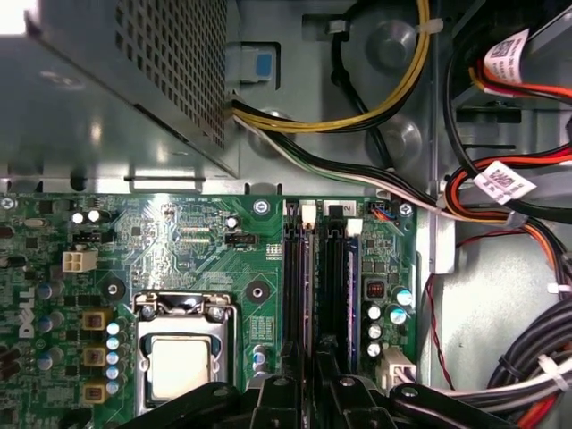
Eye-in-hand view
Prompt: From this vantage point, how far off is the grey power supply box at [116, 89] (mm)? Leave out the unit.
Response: 60

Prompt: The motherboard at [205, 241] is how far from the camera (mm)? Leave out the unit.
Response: 181

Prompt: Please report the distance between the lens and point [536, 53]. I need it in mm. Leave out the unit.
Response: 118

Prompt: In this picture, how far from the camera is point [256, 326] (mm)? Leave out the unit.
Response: 180

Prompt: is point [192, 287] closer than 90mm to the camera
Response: No.

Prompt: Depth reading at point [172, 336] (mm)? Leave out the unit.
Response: 176

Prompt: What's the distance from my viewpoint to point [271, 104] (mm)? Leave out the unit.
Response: 191

